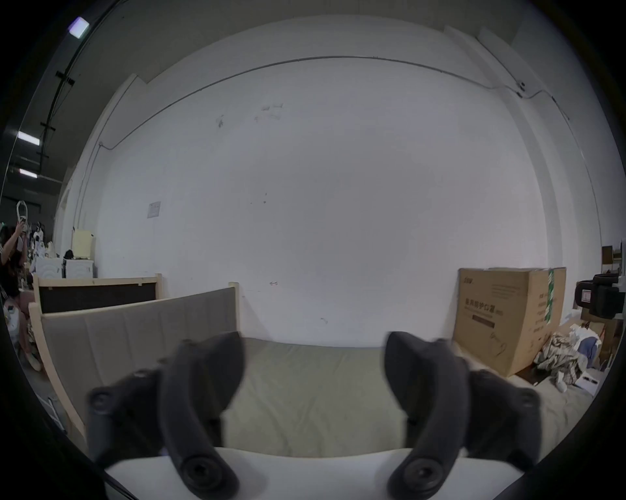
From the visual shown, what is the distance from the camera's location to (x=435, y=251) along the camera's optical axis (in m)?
1.05

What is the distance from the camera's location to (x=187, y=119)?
1475mm

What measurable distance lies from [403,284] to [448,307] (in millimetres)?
401

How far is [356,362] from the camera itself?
85.5 cm

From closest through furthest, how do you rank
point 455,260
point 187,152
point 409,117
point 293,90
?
1. point 455,260
2. point 409,117
3. point 293,90
4. point 187,152

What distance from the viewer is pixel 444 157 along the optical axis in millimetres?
1060

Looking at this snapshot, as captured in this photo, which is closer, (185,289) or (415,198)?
(415,198)

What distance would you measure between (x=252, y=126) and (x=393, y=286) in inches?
65.73

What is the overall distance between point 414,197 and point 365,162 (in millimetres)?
407

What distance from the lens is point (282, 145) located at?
1246 mm

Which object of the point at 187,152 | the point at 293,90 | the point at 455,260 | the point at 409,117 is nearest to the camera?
the point at 455,260

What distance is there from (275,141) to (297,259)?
93.4 cm

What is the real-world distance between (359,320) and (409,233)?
0.64m

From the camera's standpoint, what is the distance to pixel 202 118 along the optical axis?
1.43 metres

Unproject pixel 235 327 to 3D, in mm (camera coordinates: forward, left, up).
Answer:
(1106, 521, -518)

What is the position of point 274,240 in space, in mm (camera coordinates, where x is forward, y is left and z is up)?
(1203, 258, 71)

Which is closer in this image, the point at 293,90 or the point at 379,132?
the point at 379,132

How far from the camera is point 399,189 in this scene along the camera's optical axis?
3.628ft

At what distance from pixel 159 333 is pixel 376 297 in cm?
115.5

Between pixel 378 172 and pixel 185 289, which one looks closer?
pixel 378 172

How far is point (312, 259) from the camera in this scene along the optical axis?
116.0cm

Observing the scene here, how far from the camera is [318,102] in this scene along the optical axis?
4.053 ft

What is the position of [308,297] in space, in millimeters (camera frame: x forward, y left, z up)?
(1147, 31, -296)
